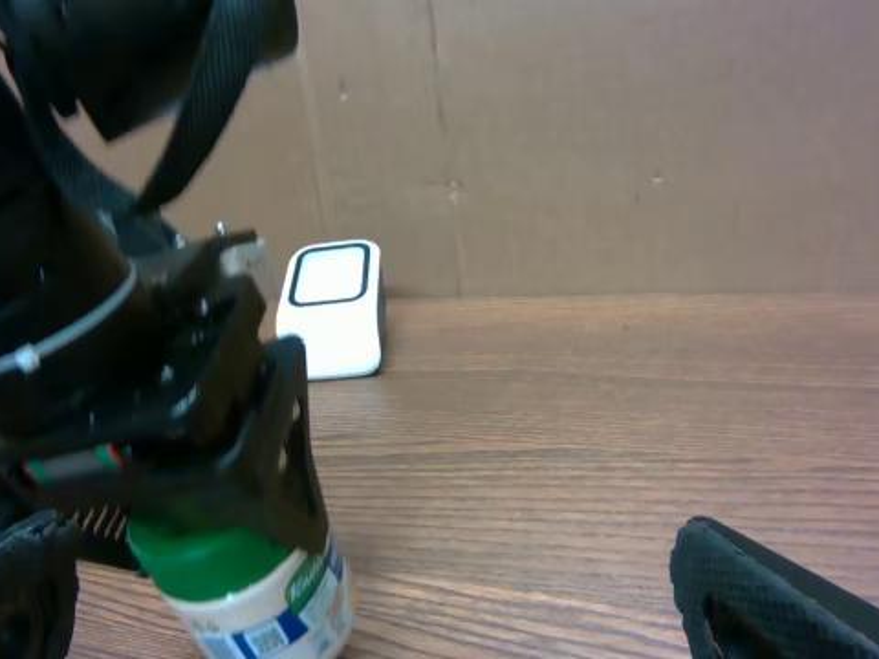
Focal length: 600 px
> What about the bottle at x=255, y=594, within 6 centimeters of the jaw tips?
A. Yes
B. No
B.
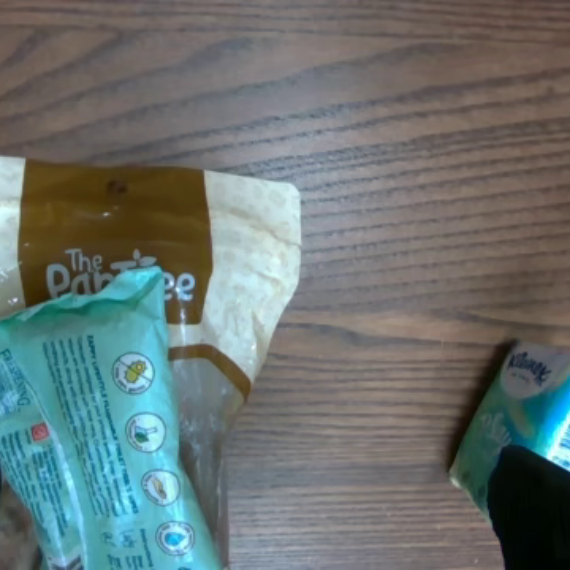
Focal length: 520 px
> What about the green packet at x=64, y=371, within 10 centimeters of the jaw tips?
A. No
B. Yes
B.
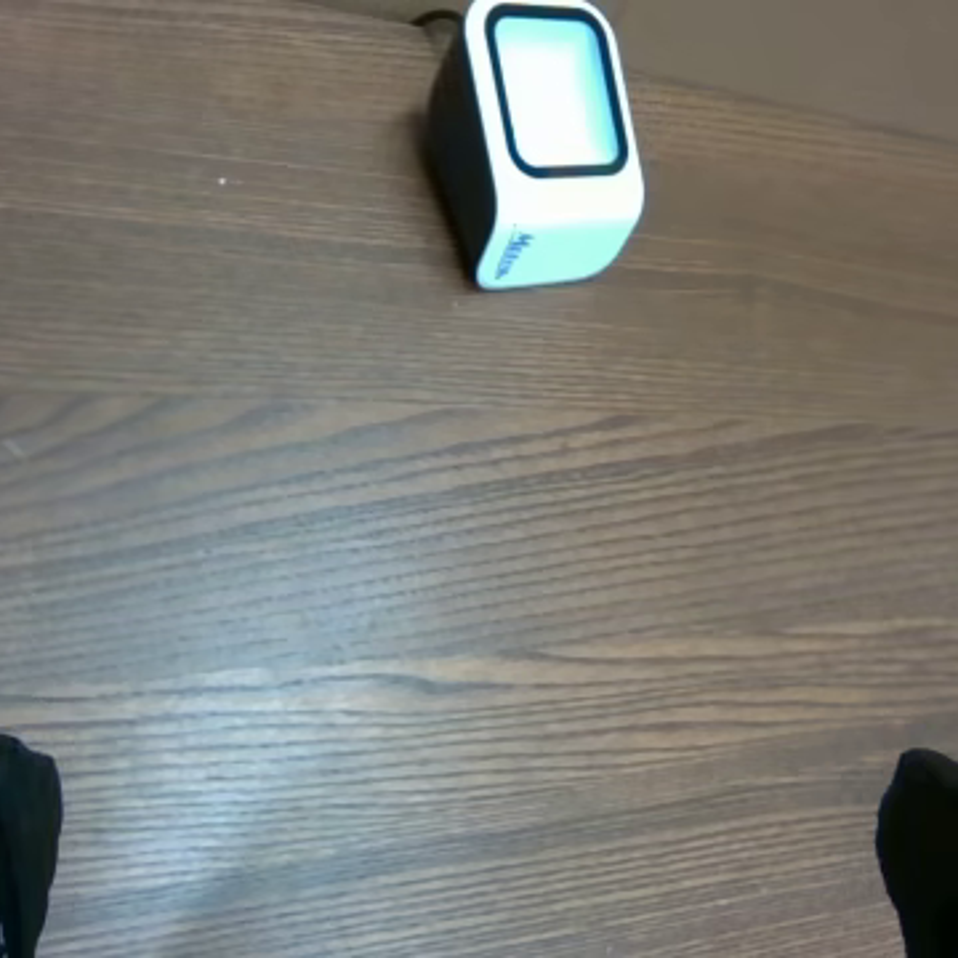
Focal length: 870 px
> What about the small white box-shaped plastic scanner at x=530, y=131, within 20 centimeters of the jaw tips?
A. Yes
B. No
B.
